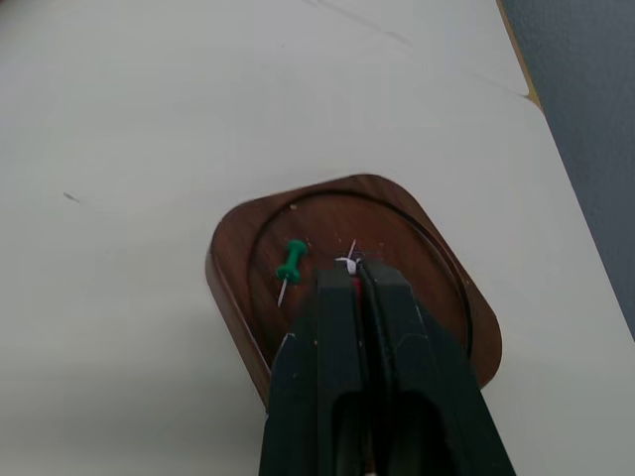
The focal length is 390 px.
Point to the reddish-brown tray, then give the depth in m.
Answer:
[422, 239], 0.164 m

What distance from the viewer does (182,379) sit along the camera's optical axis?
0.112m

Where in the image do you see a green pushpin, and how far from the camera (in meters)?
(290, 265), 0.131 meters

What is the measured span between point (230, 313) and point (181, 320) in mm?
16

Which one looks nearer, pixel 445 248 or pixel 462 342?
pixel 462 342

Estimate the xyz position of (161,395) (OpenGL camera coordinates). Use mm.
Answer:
(-43, -44, -107)

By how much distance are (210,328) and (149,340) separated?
19 millimetres

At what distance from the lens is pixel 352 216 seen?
156 millimetres

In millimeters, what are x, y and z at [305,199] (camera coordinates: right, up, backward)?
(-3, 15, -150)

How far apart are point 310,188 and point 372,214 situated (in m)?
0.029

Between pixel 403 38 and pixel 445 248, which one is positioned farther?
pixel 403 38

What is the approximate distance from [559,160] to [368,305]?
0.885 ft

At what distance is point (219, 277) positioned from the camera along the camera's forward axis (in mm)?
123

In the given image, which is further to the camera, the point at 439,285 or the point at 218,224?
the point at 439,285

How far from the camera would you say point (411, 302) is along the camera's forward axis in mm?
71

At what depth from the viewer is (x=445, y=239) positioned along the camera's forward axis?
0.187 m

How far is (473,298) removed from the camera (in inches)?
6.22

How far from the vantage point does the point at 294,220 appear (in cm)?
14.4

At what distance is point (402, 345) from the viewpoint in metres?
0.063
